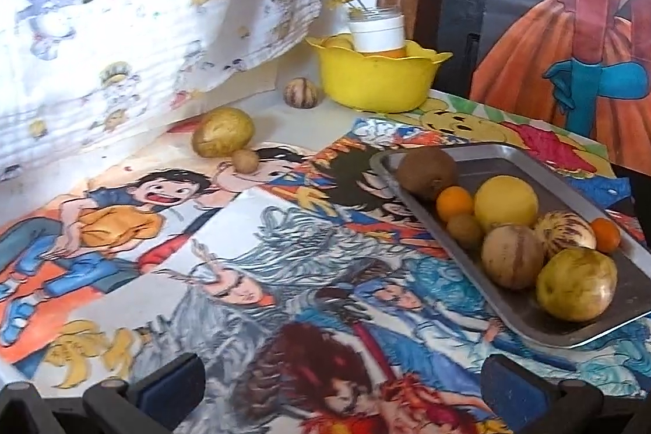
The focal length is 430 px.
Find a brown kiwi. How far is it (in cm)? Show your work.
Location: (428, 170)
Edge pixels: (403, 157), (451, 186)
Span in pixels = √((451 - 403)² + (186 - 157)²) = 56 px
Physical span ≈ 5.2 cm
Distance = focal length · physical span / span in pixels = 430 · 5.2 / 56 = 39.9 cm
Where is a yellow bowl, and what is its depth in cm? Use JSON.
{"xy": [366, 83], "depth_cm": 57.4}
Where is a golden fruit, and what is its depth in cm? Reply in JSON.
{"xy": [577, 286], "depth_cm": 24.8}
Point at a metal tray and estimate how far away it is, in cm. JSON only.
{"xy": [648, 286], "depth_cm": 30.6}
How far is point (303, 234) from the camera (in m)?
0.326
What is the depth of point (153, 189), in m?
0.375
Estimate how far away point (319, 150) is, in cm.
49.1
